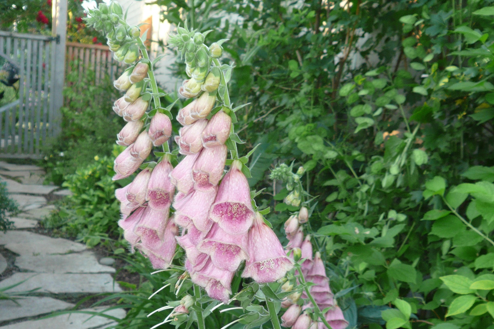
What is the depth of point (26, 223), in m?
5.113
